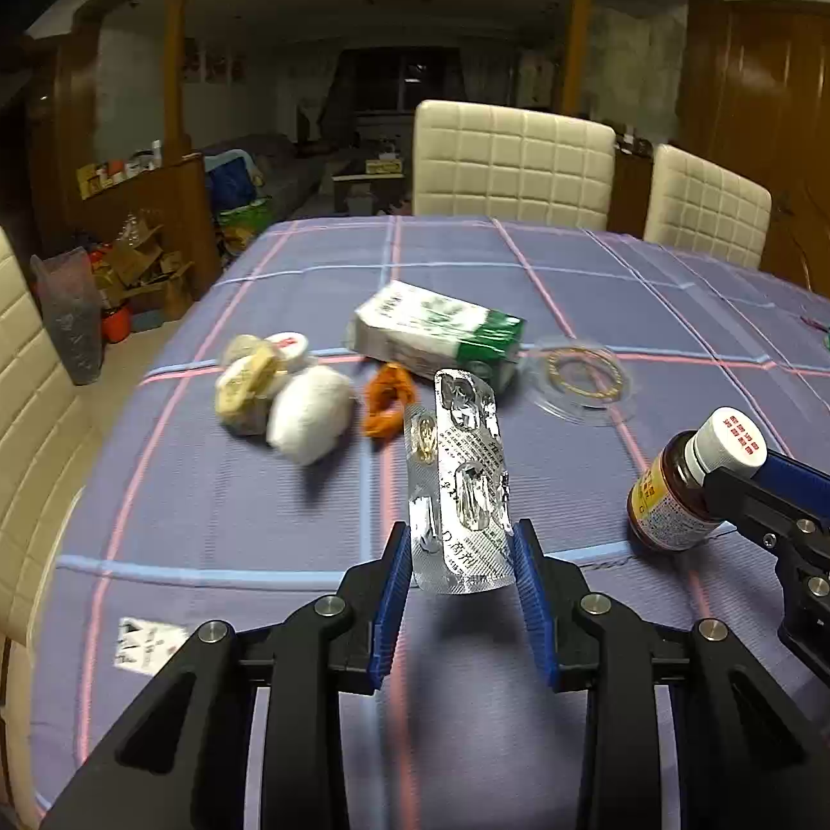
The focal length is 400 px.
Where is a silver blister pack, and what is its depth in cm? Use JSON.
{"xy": [460, 526], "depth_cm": 10.6}
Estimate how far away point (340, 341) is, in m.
0.283
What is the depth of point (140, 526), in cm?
15.7
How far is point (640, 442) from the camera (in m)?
0.233
